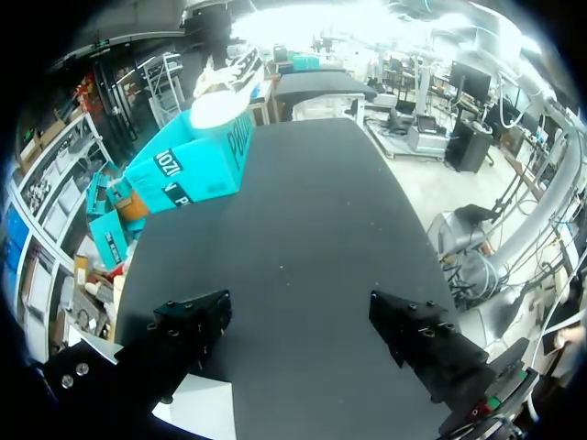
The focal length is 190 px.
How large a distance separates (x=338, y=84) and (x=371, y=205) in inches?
50.68

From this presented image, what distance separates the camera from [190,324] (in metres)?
0.061

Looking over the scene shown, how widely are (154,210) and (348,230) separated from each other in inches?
19.66

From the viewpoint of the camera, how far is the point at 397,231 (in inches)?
13.14

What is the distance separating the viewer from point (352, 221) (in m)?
0.358

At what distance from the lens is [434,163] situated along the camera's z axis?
5.335 feet

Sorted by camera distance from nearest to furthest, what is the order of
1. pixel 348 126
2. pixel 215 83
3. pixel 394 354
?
pixel 394 354
pixel 215 83
pixel 348 126

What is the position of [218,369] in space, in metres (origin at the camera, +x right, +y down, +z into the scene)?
(-0.120, 0.215, 0.212)

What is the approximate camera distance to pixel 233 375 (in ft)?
0.681

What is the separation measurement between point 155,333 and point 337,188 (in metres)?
0.411

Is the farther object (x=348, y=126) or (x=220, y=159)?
(x=348, y=126)

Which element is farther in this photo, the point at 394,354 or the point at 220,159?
the point at 220,159

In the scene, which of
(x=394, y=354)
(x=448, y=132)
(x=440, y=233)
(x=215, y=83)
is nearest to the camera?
(x=394, y=354)

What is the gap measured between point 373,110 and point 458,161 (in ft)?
5.313

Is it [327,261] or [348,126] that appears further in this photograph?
[348,126]

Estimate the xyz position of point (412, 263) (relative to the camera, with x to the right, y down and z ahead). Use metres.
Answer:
(0.195, 0.065, 0.291)

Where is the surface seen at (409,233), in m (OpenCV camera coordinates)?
(0.211, 0.014, 0.329)

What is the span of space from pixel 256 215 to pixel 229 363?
11.02 inches

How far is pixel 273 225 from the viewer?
0.370 metres

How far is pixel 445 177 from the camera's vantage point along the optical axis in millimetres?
1490

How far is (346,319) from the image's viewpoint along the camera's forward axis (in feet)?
0.827

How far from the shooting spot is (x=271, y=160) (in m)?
0.506

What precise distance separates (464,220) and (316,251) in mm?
1016
